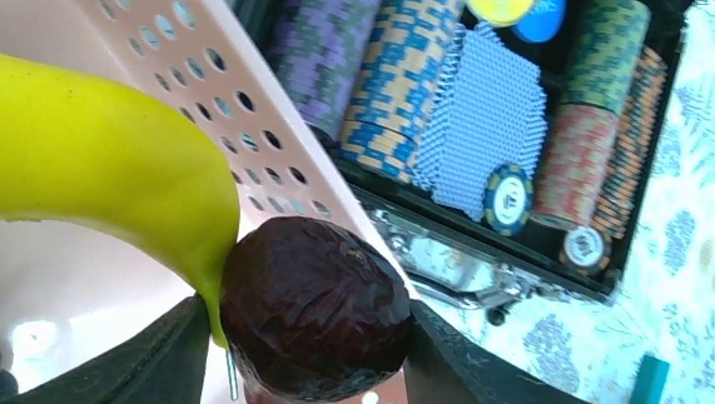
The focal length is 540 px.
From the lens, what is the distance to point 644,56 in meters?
0.364

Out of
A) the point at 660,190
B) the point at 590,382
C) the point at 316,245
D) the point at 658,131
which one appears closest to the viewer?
the point at 316,245

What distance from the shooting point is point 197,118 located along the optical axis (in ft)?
0.641

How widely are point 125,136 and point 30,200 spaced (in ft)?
0.069

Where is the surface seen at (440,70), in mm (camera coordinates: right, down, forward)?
(36, -58, 247)

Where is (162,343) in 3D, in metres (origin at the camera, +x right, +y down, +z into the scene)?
(-0.038, 0.028, 0.101)

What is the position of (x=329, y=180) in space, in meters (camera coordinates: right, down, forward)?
(-0.009, -0.006, 0.170)

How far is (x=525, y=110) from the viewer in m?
0.315

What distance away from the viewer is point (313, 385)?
0.376 feet

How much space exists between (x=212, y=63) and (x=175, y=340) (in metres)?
0.091

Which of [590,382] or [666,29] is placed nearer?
[666,29]

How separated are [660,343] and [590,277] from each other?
7.51 inches

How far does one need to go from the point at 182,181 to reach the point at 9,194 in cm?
3.3

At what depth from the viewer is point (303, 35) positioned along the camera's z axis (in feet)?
0.683

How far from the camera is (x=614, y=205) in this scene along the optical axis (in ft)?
1.157

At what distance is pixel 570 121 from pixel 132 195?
0.284 meters

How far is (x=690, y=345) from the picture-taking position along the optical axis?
53.5cm

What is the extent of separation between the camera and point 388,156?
0.232 meters

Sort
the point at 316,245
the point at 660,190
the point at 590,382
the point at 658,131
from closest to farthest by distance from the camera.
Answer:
1. the point at 316,245
2. the point at 658,131
3. the point at 590,382
4. the point at 660,190

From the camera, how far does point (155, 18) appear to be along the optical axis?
0.164 meters

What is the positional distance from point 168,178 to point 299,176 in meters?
0.074

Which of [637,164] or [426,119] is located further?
[637,164]
